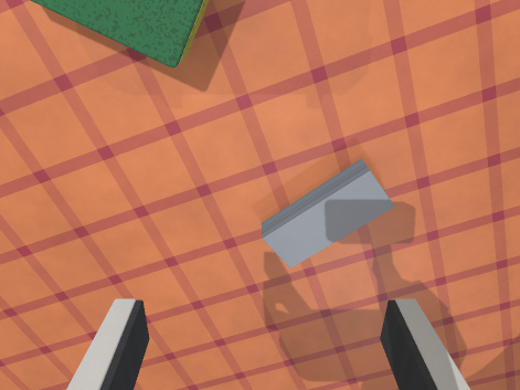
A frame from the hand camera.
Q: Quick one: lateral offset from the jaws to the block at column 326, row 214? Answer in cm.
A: 5.2 cm to the right
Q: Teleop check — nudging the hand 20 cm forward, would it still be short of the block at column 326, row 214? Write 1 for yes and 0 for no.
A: 0
